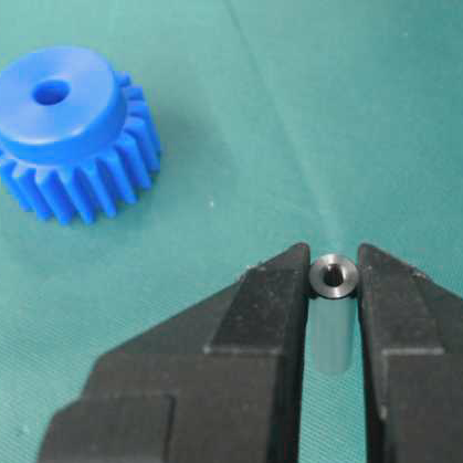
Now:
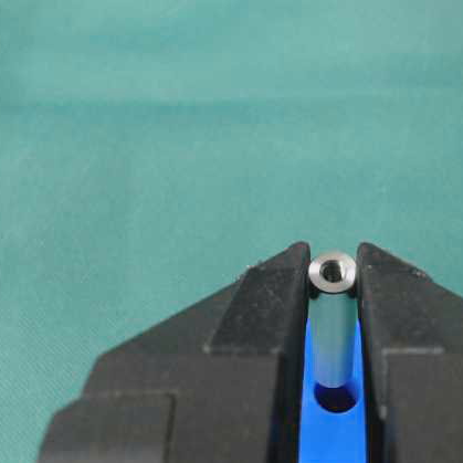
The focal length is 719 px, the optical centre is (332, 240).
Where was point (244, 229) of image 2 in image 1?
out of view
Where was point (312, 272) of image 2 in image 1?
moved
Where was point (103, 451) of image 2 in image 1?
on the gripper
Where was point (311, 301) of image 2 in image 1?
moved
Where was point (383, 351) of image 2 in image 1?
on the gripper
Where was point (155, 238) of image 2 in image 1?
out of view
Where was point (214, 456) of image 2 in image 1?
on the gripper
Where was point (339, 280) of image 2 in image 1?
moved
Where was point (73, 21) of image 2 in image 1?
out of view
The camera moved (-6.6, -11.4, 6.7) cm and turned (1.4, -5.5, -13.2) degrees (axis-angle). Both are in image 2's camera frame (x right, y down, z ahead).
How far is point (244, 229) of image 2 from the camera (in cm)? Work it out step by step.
Same point in image 1: out of view, so can't triangulate
Depth ≈ 29.6 cm
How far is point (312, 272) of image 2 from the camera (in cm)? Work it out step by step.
Same point in image 1: it moved, so can't triangulate
Depth ≈ 14.1 cm
